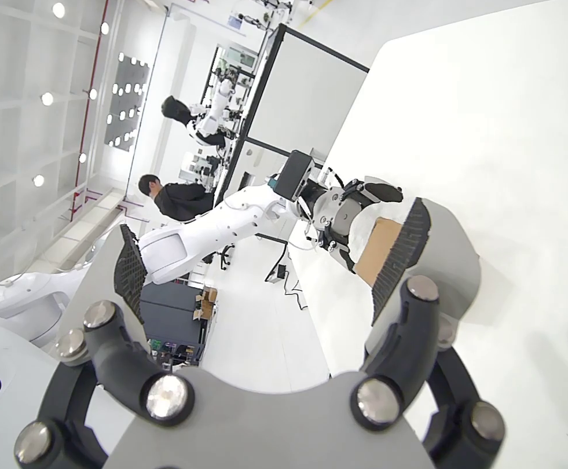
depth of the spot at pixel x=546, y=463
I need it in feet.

0.7

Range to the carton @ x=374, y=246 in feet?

1.1

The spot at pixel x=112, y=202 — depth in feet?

18.3

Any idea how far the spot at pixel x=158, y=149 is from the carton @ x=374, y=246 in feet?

20.0

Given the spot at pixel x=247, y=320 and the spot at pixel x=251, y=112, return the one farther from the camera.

spot at pixel x=247, y=320

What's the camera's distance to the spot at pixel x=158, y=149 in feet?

18.1

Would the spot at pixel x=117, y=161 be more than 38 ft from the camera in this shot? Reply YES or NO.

NO

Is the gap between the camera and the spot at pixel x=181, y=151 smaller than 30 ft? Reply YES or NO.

YES

